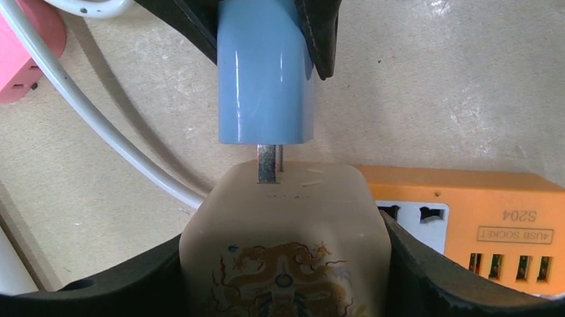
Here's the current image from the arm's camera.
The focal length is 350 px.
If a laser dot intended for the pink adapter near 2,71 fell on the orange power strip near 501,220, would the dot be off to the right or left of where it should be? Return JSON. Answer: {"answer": "right"}
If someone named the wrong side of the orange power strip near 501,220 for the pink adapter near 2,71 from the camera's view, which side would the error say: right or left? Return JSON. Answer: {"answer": "right"}
